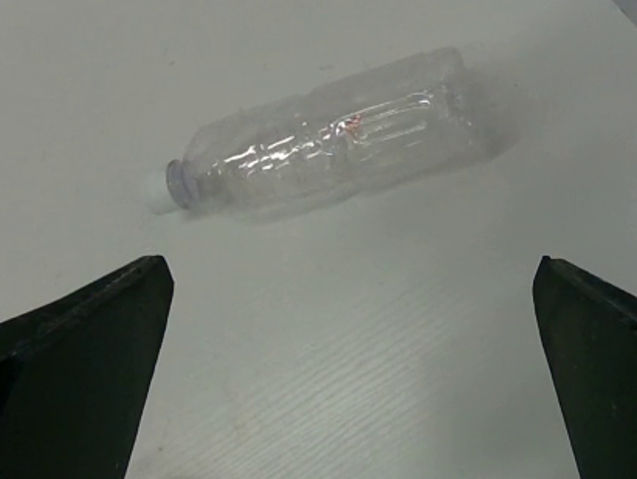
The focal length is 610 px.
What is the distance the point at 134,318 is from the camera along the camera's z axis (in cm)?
13.1

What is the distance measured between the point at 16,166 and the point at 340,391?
300 millimetres

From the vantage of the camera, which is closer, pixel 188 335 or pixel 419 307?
pixel 419 307

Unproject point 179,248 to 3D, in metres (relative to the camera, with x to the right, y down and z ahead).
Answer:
(-0.092, 0.005, 0.413)

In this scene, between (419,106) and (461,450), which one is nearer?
(461,450)

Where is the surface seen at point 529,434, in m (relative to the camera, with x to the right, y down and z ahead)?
(0.113, 0.104, 0.329)

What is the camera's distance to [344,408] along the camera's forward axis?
360mm

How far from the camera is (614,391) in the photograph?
10.3 centimetres

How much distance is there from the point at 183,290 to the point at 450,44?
0.780ft

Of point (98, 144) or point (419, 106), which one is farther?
point (98, 144)

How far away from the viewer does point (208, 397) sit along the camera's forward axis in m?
0.385

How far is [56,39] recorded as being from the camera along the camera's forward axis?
1.596ft

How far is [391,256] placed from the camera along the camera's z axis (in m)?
0.371

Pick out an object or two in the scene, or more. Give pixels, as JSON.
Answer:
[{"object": "plain clear bottle", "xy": [340, 134]}]

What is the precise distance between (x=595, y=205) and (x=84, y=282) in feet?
1.096

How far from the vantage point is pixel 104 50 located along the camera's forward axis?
0.470 meters

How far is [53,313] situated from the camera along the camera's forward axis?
0.354 feet

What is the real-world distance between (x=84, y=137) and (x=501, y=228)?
30.7 cm
